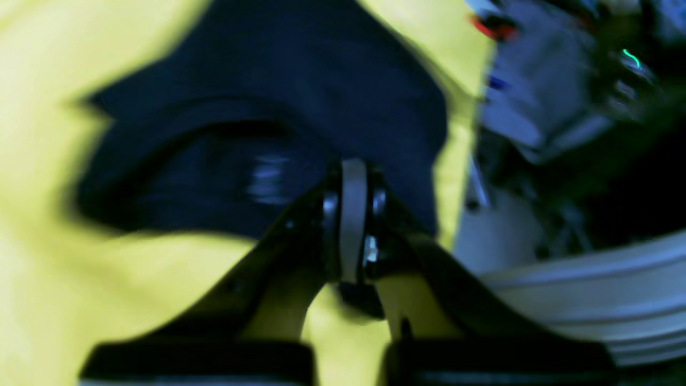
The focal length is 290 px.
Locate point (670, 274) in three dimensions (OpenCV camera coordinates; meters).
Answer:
(0.185, 0.045, 0.163)

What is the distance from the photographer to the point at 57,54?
16.4cm

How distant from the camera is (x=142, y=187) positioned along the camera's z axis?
16.3 cm

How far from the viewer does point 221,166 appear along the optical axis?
18.8 centimetres

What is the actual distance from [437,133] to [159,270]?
0.274 m

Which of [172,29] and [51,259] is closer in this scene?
[51,259]

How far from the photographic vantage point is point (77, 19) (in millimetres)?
176

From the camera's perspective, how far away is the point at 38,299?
126mm

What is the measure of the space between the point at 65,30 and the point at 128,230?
131 mm

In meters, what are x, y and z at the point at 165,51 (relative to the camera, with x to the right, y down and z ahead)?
(-0.125, -0.099, 0.197)

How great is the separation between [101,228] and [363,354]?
0.544 ft

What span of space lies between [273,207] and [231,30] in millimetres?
153

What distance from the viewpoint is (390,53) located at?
12.54 inches

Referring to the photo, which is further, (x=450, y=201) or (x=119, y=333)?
(x=450, y=201)

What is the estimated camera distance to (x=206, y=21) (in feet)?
0.731

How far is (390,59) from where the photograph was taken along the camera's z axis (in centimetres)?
31.4

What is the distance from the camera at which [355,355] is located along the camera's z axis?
0.186 m

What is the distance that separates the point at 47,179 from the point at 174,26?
13.3 cm

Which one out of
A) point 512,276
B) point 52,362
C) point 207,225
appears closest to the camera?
point 52,362

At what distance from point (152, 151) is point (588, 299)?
29.0 cm

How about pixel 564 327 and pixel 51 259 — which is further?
pixel 564 327

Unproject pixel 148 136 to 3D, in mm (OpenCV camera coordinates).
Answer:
(-118, -35, 170)

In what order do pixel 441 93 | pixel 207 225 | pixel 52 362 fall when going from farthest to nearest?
pixel 441 93, pixel 207 225, pixel 52 362
